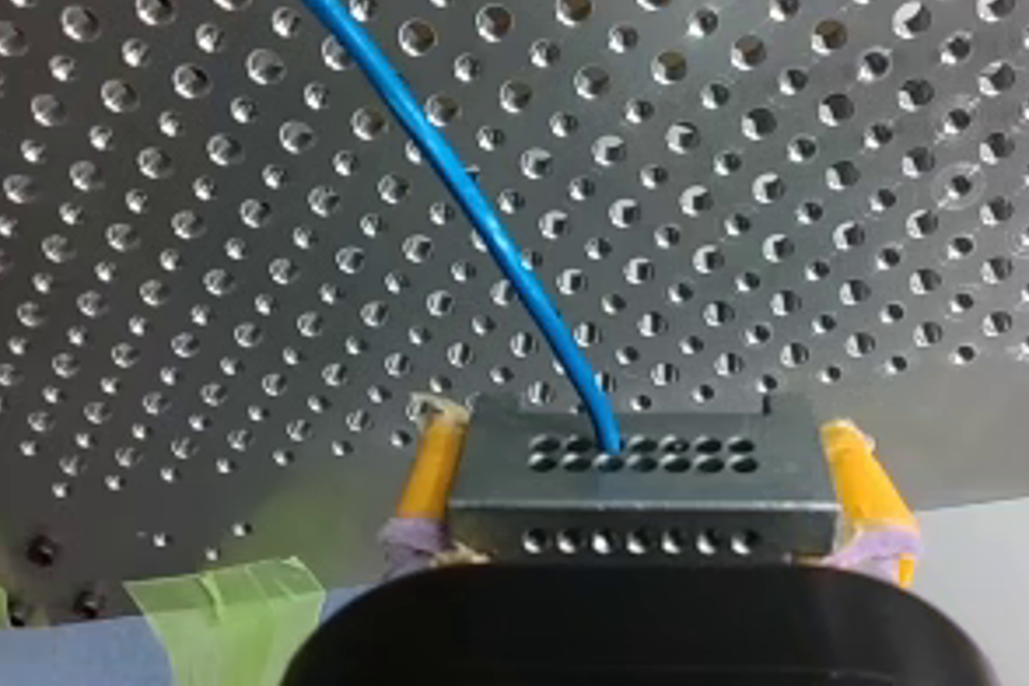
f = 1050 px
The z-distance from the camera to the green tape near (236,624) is 40 cm.
